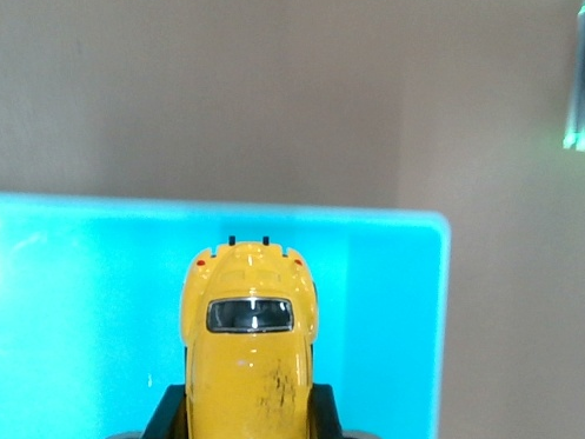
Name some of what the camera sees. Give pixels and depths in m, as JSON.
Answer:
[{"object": "turquoise bin", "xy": [39, 338], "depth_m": 0.274}, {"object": "yellow beetle car", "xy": [248, 373], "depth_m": 0.133}]

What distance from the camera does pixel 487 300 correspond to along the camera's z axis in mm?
425

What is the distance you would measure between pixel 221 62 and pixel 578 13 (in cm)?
37.1

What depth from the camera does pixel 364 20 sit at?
0.363m

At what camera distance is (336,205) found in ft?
1.170

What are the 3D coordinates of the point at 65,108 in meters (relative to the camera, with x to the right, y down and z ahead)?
(-0.140, -0.068, 0.278)

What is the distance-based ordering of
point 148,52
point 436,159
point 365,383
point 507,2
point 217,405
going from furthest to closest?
point 507,2
point 436,159
point 365,383
point 148,52
point 217,405

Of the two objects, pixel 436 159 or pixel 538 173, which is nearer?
pixel 436 159

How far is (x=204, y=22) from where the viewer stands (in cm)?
31.2

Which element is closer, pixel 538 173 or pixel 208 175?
pixel 208 175

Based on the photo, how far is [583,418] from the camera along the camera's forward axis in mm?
489

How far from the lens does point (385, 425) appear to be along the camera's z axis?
321 millimetres

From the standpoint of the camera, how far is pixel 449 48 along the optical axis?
1.303ft

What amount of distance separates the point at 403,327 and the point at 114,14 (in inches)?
10.91

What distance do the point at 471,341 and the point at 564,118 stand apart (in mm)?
239

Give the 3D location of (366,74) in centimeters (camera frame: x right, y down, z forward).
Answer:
(5.8, -11.4, 36.5)

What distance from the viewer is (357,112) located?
362mm

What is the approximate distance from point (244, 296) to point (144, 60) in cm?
21.9
